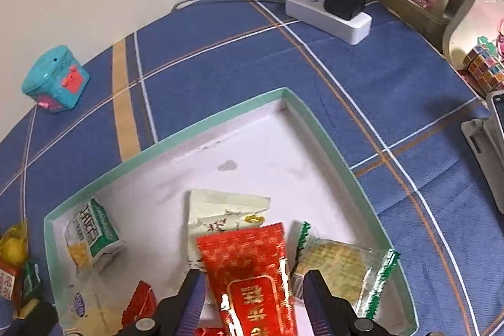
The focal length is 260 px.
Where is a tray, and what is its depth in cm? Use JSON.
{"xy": [266, 145], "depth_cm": 23.2}
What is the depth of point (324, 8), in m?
0.244
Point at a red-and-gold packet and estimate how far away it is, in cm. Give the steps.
Position in the image: (245, 263)
Endpoints: (219, 309), (292, 297)
Size in the image = sqrt((292 - 219)^2 + (309 - 297)^2) = 74 px
Physical size ≈ 5.2 cm
Distance = focal length * physical size / size in the image = 260 * 5.2 / 74 = 18.3 cm
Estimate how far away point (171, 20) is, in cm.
32.9
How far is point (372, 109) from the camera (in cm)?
22.9
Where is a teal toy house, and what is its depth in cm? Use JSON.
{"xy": [56, 79], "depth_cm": 25.3}
